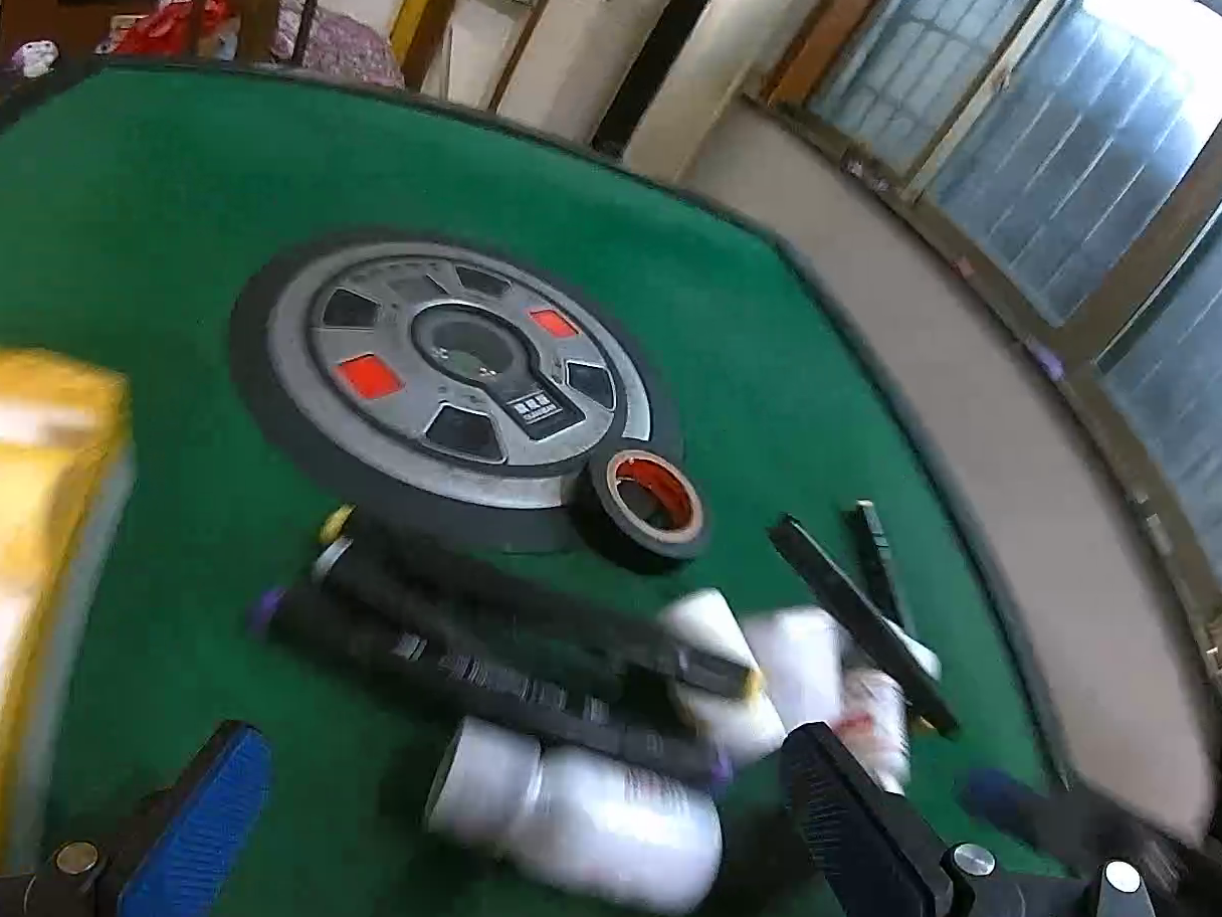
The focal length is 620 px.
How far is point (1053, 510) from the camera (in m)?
0.82
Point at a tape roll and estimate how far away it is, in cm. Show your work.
Pixel: (643, 511)
Edges: (605, 449), (670, 567)
Span in the image = √((670 − 605)² + (567 − 449)²) = 135 px
Real span ≈ 5.8 cm
Depth = focal length × real span / span in the image = 620 × 5.8 / 135 = 26.6 cm
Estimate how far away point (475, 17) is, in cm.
147.8
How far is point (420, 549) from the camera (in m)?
0.19
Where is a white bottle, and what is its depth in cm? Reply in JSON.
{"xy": [587, 824], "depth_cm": 14.6}
